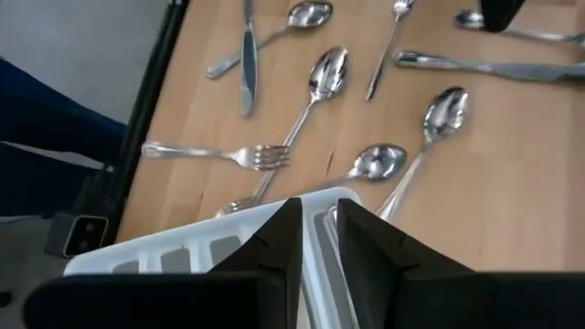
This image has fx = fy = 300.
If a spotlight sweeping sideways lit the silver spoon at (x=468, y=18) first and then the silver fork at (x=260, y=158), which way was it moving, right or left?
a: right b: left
b: left
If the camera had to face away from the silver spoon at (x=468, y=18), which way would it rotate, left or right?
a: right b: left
b: left
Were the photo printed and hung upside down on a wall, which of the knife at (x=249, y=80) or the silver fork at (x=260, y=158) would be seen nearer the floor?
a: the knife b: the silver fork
a: the knife
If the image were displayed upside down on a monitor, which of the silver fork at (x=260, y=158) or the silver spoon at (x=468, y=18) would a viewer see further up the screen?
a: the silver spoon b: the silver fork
b: the silver fork
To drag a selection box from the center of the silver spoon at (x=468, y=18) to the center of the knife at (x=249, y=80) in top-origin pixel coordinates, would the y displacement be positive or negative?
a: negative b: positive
b: positive
